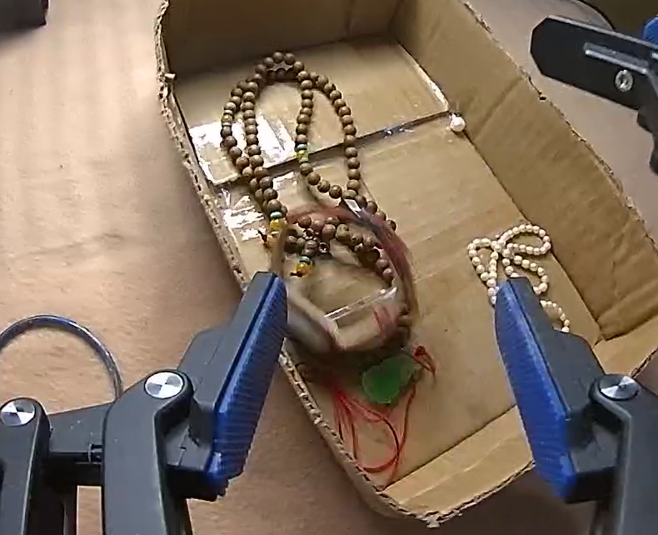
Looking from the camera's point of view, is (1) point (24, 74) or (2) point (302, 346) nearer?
(2) point (302, 346)

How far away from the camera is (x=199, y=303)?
23.2 cm

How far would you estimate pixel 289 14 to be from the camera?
27.3 cm

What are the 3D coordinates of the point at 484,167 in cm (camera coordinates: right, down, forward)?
(9.1, -5.7, 28.8)

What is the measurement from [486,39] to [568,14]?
0.688 feet

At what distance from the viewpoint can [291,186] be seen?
0.26 meters

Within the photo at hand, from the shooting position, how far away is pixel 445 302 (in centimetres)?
24.6

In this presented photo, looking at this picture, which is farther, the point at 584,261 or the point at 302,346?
the point at 584,261

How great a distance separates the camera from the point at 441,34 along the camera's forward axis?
0.932 ft

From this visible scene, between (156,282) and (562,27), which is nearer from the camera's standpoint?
(562,27)

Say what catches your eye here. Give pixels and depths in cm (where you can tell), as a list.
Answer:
- red watch-like bracelet (361,315)
- brown bead necklace (303,132)
- open cardboard box (570,148): 23.9 cm
- thin metal bangle (45,365)
- white pearl strand (511,257)

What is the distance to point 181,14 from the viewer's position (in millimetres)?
237

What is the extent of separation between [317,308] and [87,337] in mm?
106

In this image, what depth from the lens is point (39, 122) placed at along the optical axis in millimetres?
252

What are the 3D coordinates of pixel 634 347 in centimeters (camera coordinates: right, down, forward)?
(14.0, 4.4, 21.0)

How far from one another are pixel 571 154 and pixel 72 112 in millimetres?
277

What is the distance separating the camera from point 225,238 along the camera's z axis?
179mm

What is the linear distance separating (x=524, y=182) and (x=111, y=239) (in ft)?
0.73
